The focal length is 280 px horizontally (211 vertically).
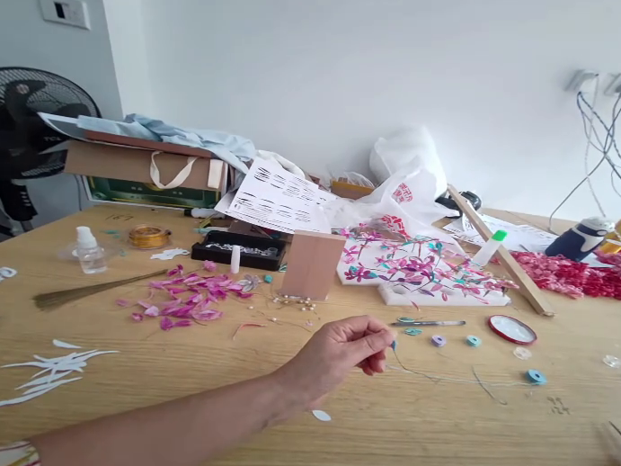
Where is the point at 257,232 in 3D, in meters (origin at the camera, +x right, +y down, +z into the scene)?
(-0.123, -0.002, 0.666)

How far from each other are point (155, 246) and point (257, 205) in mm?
239

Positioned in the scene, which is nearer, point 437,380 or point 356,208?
point 437,380

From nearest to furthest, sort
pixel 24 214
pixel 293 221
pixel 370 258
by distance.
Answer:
pixel 370 258 → pixel 293 221 → pixel 24 214

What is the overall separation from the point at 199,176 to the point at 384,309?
54.3 cm

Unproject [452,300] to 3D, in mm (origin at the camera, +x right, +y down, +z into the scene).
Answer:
(258, 163, 491)

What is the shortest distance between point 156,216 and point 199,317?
0.424 metres

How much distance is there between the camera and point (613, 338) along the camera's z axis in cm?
48.5

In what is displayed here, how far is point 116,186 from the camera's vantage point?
2.317ft

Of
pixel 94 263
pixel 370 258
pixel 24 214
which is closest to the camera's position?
pixel 94 263

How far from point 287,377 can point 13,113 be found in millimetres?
1011

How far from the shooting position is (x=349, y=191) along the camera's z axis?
0.886 meters

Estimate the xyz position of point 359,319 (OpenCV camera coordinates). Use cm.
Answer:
(4.8, 11.1, 26.5)

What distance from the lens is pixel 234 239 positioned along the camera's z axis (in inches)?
23.63

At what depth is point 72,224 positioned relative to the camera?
1.977 ft

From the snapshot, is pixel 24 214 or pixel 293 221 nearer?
pixel 293 221

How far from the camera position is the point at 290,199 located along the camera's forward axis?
0.755m

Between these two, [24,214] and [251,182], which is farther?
[24,214]

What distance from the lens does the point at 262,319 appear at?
0.400 meters

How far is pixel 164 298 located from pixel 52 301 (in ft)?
0.445

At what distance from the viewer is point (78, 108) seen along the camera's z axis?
0.849 metres

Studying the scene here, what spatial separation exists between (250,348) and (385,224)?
0.570m

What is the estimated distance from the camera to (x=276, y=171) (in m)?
0.809
